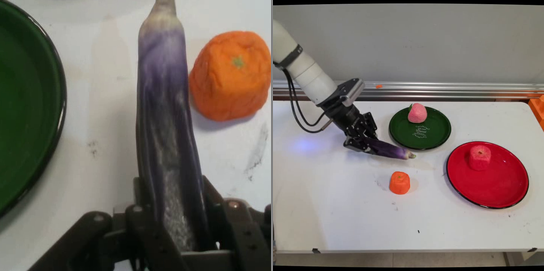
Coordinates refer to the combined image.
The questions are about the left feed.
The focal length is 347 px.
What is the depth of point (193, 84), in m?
0.28
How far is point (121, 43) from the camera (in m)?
0.32
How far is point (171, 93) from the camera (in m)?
0.18
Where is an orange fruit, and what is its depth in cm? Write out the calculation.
Position in the image: (232, 74)
Edge pixels: (231, 31), (231, 121)
Apparent span = 121 - 31 = 90 px
Real span: about 7.0 cm
Distance from the camera = focal length * real span / apparent span = 347 * 7.0 / 90 = 27.0 cm
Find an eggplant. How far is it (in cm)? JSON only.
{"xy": [168, 138], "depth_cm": 17.6}
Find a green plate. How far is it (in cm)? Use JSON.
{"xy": [10, 190], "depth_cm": 25.6}
